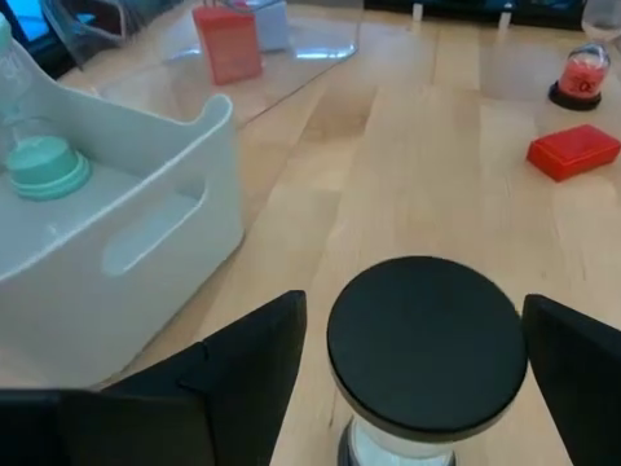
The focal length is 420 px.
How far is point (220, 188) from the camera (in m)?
0.202
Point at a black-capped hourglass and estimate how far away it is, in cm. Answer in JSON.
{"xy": [424, 343], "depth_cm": 9.4}
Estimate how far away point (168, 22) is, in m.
0.482
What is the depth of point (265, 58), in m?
0.418
